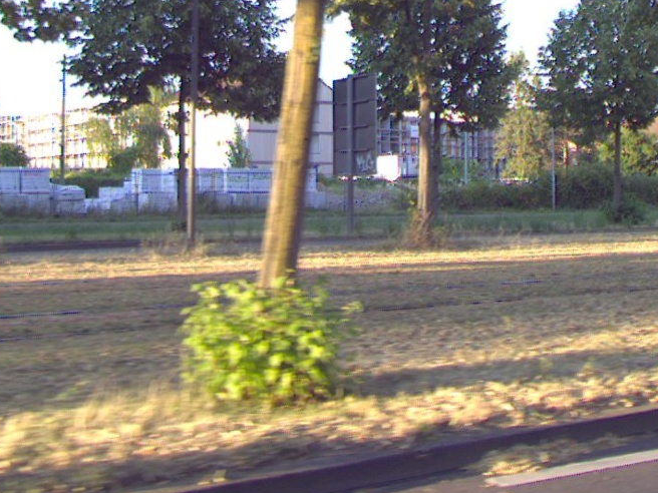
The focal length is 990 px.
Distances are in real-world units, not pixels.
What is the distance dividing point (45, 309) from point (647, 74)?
33834 mm

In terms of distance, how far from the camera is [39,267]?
45.9 ft

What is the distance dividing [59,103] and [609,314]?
4998cm

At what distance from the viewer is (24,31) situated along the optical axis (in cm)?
1632

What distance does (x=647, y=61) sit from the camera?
42.1 metres

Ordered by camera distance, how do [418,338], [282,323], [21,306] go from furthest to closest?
[21,306] > [418,338] > [282,323]

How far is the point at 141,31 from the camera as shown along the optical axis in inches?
1096

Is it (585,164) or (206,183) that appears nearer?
(206,183)

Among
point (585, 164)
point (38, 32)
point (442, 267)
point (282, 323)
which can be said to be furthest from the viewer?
point (585, 164)

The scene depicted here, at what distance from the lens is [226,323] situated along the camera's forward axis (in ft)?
19.9

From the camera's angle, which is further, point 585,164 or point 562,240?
point 585,164

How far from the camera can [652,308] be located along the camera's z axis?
9.23m

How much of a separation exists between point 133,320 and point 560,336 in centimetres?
362

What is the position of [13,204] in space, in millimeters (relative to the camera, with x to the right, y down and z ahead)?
(-12441, -1601, 38542)

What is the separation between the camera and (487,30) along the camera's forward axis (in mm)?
35849

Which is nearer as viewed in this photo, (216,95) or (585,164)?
(216,95)

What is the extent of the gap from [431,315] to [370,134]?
2147 cm

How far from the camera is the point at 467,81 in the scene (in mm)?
35789

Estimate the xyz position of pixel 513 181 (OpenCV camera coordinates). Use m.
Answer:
(9.74, -3.35, 52.87)

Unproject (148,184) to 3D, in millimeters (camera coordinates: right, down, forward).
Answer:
(-7881, -2596, 42874)

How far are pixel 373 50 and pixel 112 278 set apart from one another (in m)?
24.2

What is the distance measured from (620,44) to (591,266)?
2771cm

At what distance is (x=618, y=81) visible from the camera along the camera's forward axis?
3986 cm
